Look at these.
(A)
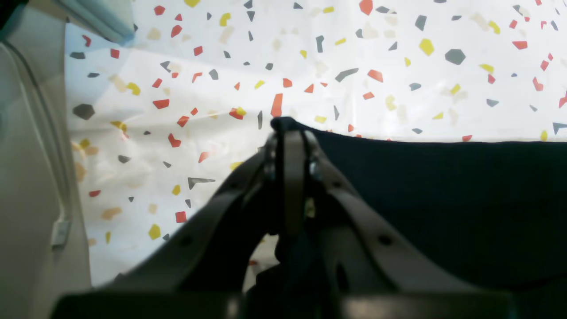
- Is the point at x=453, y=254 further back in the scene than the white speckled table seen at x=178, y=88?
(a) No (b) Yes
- a
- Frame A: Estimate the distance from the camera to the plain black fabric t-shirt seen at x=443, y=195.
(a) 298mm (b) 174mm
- b
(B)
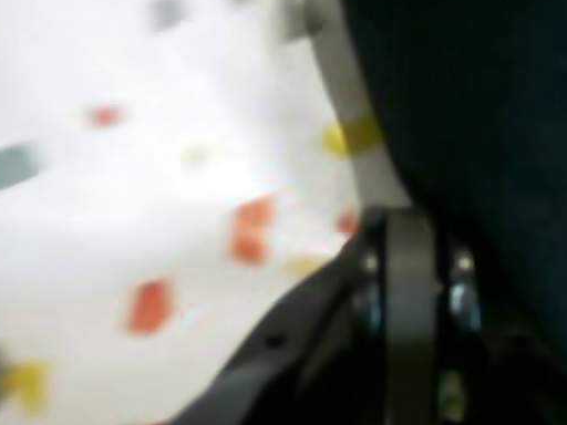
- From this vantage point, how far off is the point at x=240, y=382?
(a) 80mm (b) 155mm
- a
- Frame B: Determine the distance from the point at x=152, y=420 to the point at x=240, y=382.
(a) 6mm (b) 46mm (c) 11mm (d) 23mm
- b
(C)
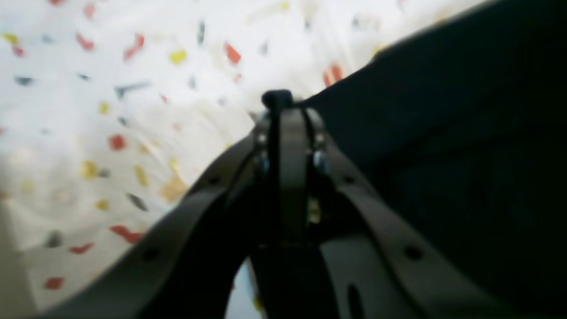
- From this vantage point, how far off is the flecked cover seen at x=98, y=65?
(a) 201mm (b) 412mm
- a
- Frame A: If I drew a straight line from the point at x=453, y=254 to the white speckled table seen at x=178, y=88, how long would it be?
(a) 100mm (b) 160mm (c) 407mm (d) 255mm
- d
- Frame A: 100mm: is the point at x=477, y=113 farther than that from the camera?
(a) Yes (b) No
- a
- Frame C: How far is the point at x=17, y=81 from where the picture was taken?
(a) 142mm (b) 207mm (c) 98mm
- b
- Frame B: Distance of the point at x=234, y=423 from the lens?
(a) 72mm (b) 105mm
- a
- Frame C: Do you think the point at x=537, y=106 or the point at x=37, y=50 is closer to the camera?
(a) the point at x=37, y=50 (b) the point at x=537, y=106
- b
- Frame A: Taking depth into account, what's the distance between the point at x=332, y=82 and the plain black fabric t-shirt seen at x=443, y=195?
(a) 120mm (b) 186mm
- a
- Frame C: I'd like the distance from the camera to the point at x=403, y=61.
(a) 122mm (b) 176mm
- b
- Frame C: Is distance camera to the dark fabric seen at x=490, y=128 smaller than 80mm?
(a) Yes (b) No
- b
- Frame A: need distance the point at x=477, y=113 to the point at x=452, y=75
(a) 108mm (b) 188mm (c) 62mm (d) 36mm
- d
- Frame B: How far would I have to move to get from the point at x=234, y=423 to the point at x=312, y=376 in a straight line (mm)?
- 14mm
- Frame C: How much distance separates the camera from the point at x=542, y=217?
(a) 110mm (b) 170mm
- b
